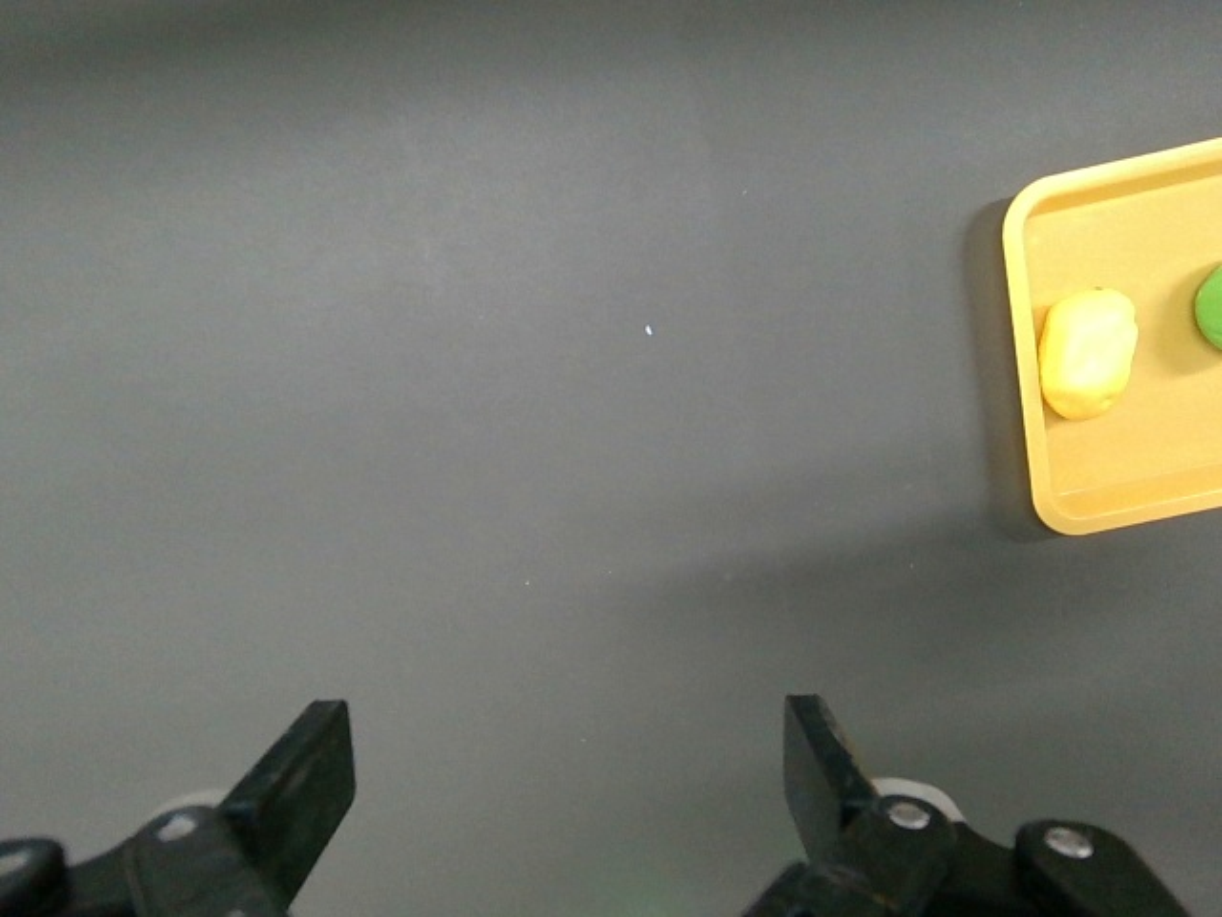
What's the length of the vector from the object at column 1087, row 352 to the tray at column 1117, row 505? Tell me briefly.
Best guess: 0.127 m.
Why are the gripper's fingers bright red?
They aren't red; they're black.
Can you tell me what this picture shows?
A gripper's two black fingers reach over a mostly empty grey surface, with a tray at the right edge holding a yellow lumpy object and part of a green one.
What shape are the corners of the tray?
Rounded
